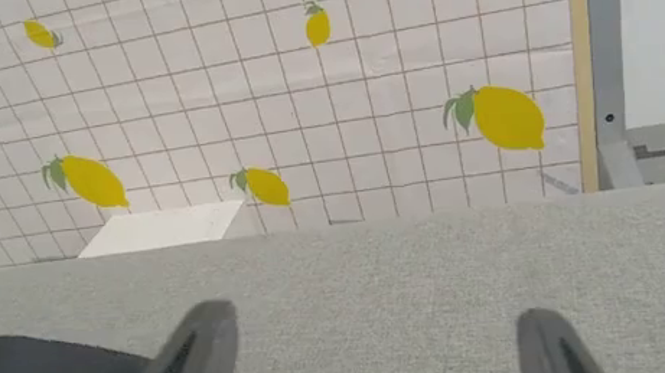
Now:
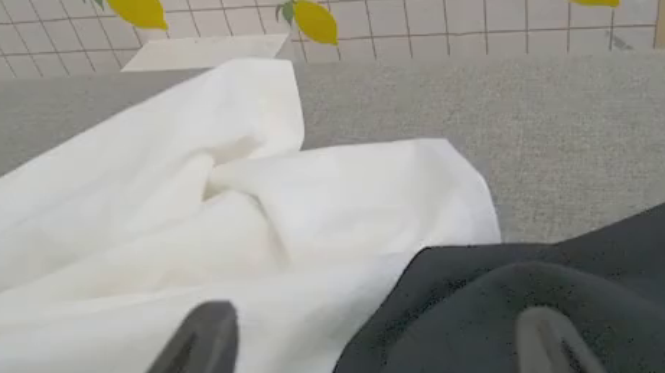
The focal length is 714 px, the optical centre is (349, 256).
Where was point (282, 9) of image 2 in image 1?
[235, 178]
